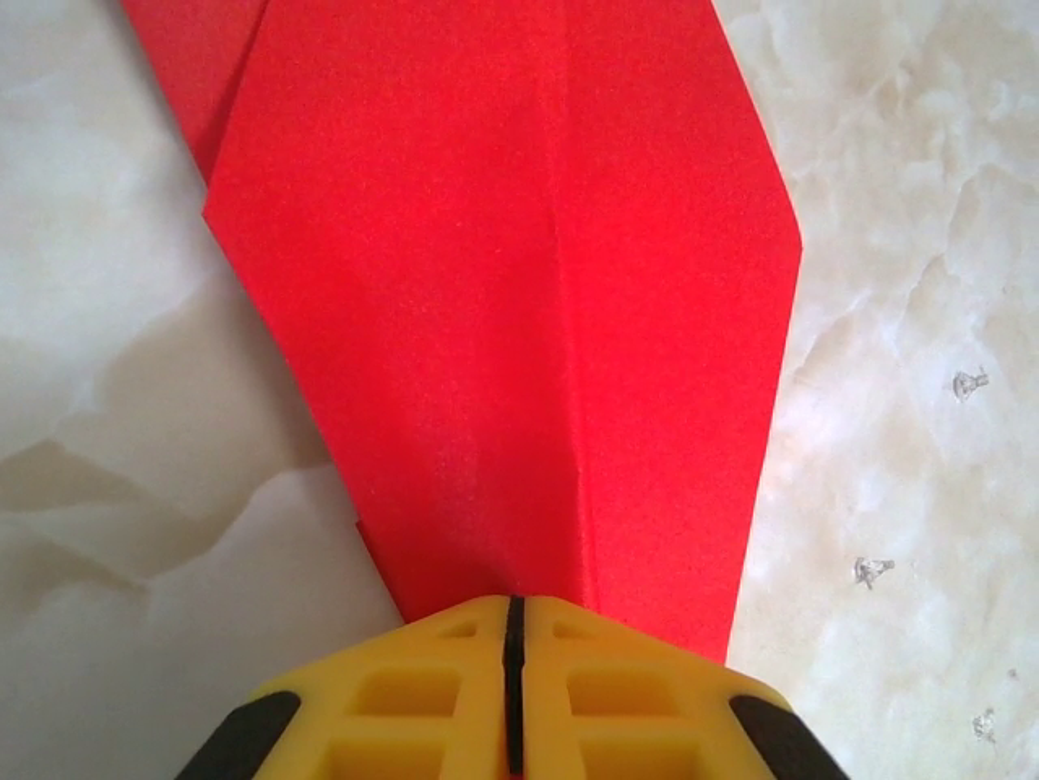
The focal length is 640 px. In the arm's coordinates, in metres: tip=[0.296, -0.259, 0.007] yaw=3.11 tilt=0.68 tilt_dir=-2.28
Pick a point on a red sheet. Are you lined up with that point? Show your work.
Red sheet: pixel (499, 218)
Going straight down, the gripper lands at: (514, 628)
Offset right in the picture ≈ -0.004 m
Offset up in the picture ≈ 0.060 m
Picture right, in the arm's axes = (cos(yaw), sin(yaw)) = (cos(3.11), sin(3.11)) = (-1.000, 0.032)
Picture up, in the arm's axes = (-sin(yaw), cos(yaw)) = (-0.032, -1.000)
Move = offset right × picture right + offset up × picture up = -0.004 × (-1.000, 0.032) + 0.060 × (-0.032, -1.000) = (0.002, -0.060) m
New position = tip + move = (0.296, -0.259) + (0.002, -0.060) = (0.298, -0.319) m
Distance to move = √(0.002² + (-0.060)²) = 0.060 m
Lined up (within 0.02 m)? 0.060 ≥ 0.02, so no
